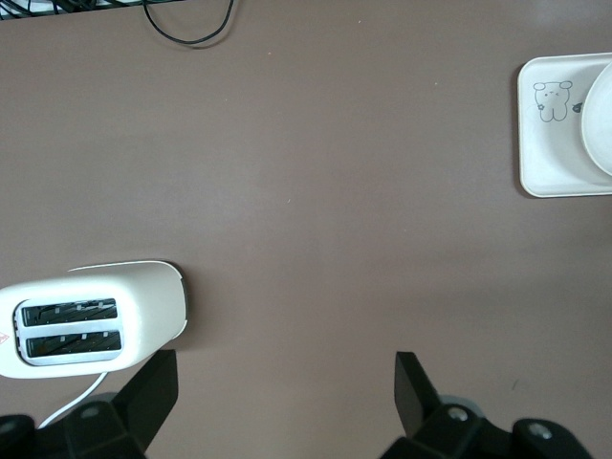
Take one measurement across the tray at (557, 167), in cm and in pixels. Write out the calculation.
Physical size ≈ 22.1 cm
Opposite edges: (565, 56), (565, 195)
Size in pixels = 195 − 56 = 139 px
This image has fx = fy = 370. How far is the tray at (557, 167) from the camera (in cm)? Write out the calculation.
Depth = focal length × physical size ÷ size in pixels = 370 × 22.1 ÷ 139 = 58.8 cm
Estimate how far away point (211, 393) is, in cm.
64.0
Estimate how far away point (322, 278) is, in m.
0.624
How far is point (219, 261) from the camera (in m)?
0.631
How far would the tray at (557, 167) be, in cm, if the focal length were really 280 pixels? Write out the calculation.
Depth = focal length × physical size ÷ size in pixels = 280 × 22.1 ÷ 139 = 44.5 cm
